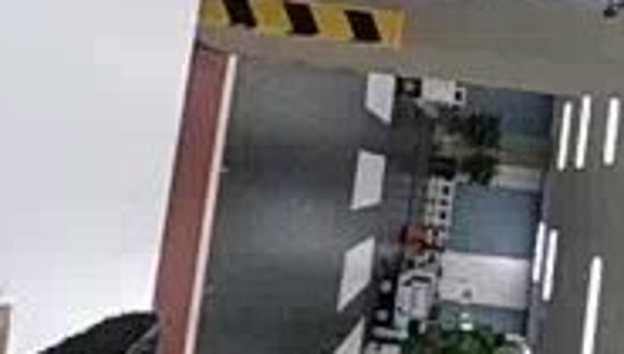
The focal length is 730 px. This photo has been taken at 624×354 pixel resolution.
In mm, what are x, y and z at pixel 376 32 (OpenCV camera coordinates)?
(192, -430, 2148)

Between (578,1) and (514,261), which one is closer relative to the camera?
(578,1)

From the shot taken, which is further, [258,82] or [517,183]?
[517,183]

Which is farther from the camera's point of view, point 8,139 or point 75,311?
point 75,311

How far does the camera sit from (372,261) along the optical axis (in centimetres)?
853.0

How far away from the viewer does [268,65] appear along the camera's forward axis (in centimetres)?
369.9

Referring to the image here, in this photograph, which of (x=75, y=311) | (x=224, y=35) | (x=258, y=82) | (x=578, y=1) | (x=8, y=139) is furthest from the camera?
(x=258, y=82)

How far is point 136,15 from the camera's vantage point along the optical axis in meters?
0.561

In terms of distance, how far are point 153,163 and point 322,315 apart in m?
5.445

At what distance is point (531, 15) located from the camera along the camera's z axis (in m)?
2.025

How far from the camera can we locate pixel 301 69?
430.8cm

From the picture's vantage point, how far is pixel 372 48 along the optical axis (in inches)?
90.04

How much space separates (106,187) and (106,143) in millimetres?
32

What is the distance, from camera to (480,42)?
2063 mm

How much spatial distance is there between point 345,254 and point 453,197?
625.3 centimetres

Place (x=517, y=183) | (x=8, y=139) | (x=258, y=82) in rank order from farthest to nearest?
(x=517, y=183), (x=258, y=82), (x=8, y=139)

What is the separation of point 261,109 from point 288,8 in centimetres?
153.3

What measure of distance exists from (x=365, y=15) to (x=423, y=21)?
171 millimetres

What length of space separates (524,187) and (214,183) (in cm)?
980.0

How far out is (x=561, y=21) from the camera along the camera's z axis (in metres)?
2.006

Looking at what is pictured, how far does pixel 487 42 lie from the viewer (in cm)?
205.8

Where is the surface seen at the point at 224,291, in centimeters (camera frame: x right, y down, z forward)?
(-37.6, 51.6, 353.3)

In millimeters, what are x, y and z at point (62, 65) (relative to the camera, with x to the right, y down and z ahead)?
(-150, -70, 484)
